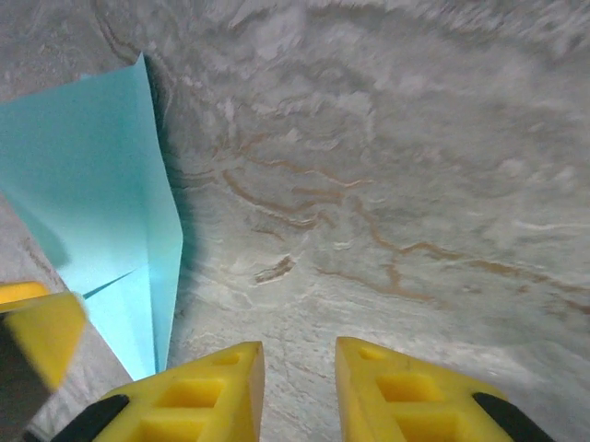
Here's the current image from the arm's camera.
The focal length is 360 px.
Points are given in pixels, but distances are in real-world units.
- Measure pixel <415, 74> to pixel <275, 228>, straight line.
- 0.077 metres
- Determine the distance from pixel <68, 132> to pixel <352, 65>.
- 0.152 metres
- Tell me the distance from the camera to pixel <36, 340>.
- 0.133 metres
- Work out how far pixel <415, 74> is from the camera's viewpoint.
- 0.106 metres
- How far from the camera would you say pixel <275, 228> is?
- 0.148 metres
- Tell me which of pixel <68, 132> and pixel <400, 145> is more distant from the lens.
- pixel <68, 132>
